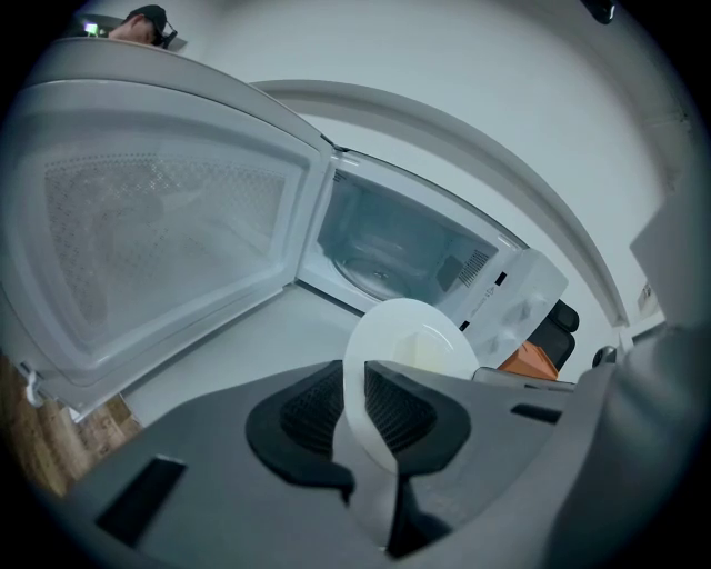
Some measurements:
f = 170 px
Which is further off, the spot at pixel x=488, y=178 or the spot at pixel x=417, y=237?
Looking at the spot at pixel x=488, y=178 and the spot at pixel x=417, y=237, the one further back is the spot at pixel x=417, y=237.
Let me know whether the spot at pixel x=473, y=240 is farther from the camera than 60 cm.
no
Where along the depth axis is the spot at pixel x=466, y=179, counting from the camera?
Relative to the camera, the spot at pixel x=466, y=179 sits at a depth of 18.6 cm.
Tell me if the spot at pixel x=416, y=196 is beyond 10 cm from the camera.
yes
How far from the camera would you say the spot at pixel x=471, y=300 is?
From the lens, the spot at pixel x=471, y=300 is about 25.0 cm away.
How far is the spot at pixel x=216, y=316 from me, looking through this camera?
In this image, the depth of the spot at pixel x=216, y=316 is roughly 16.2 cm.
